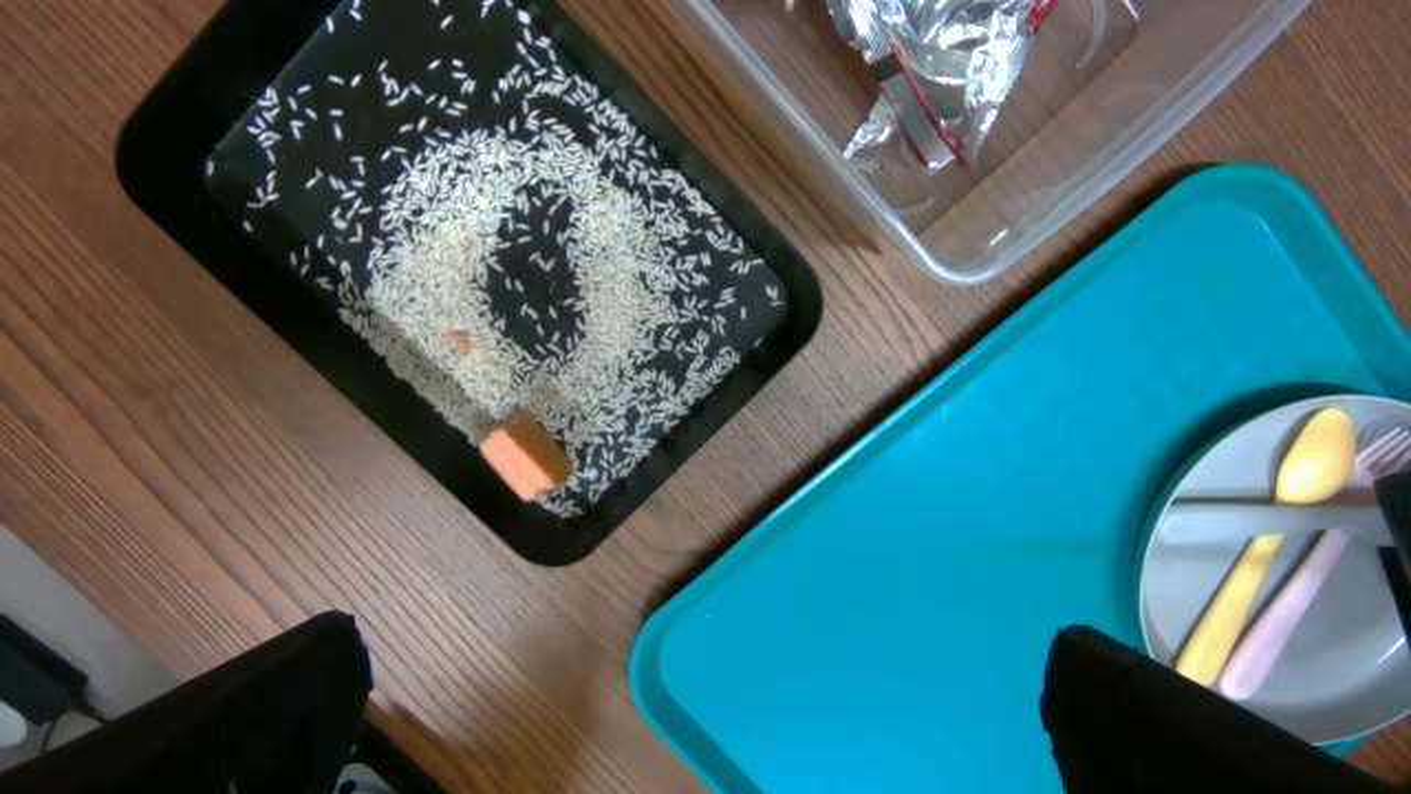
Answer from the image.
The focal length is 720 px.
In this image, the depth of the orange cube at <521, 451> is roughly 32.2 cm.
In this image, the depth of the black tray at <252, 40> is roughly 30.7 cm.
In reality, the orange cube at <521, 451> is 3.6 cm wide.
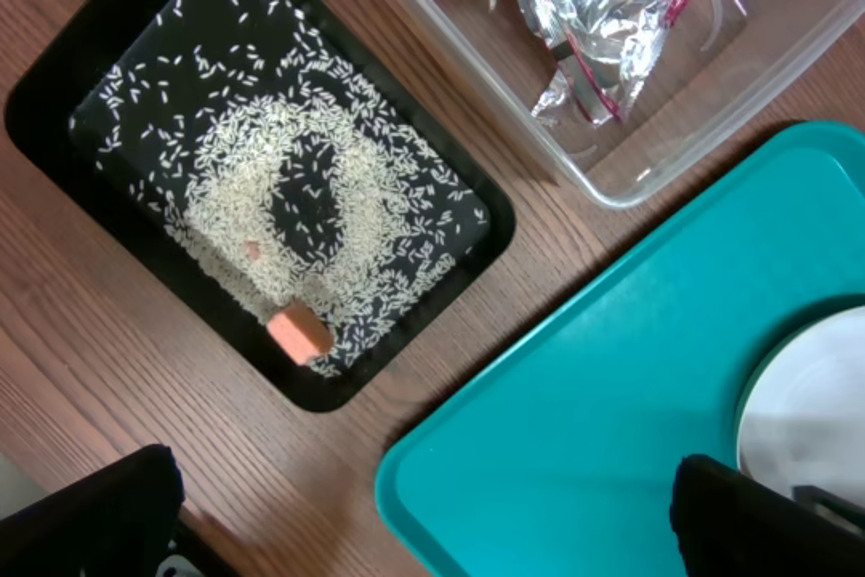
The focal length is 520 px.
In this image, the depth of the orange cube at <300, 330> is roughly 32.3 cm.
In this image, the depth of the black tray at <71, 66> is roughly 31.0 cm.
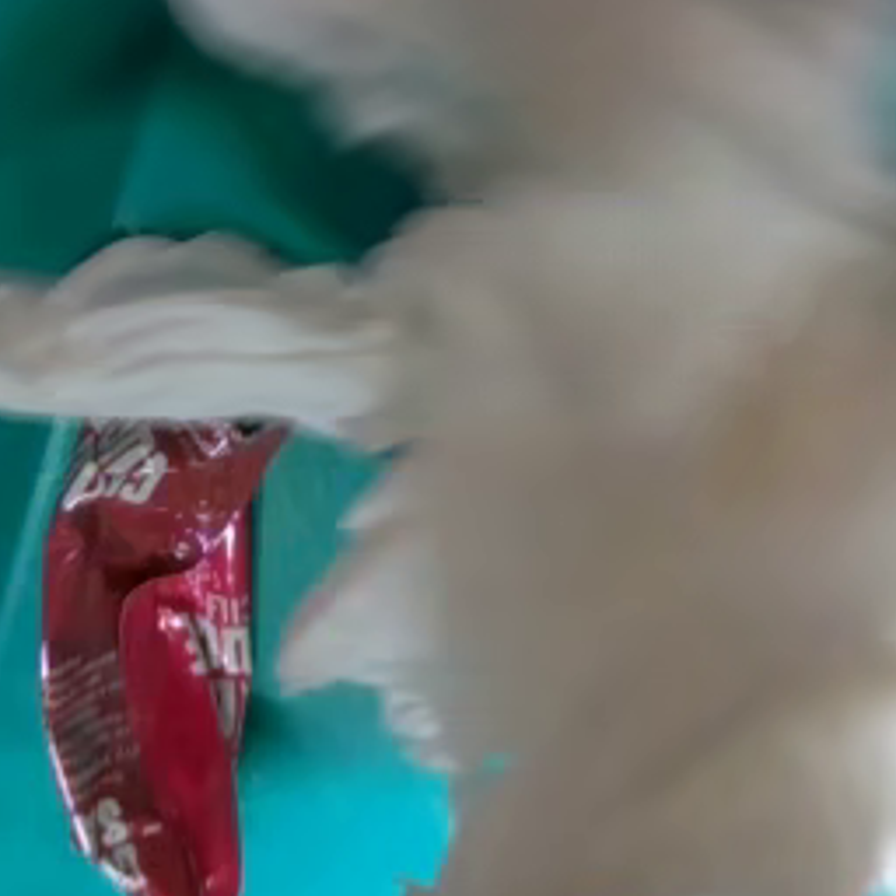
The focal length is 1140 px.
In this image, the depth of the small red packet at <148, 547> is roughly 12.8 cm.
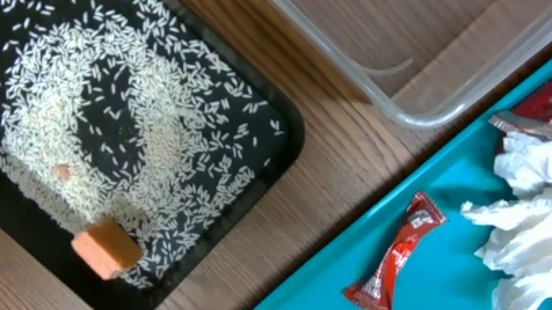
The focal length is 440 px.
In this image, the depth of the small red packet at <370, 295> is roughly 29.1 cm.
